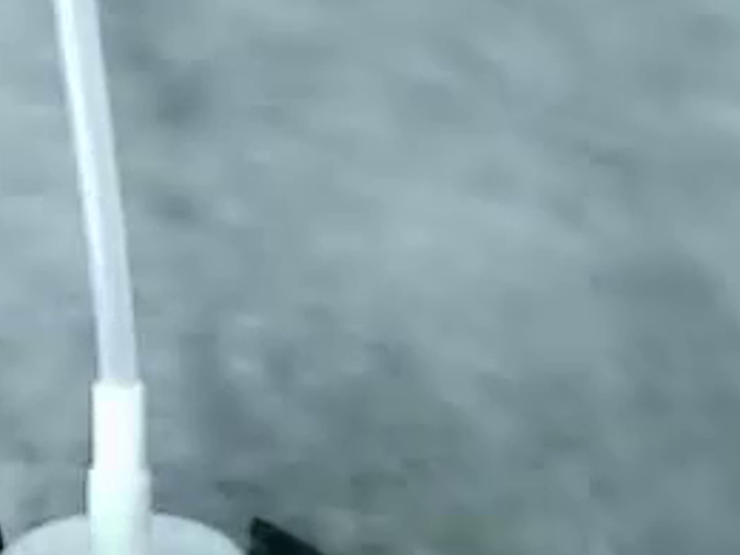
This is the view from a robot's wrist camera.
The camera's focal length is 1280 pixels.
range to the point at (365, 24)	11cm
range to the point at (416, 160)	12cm
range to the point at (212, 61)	11cm
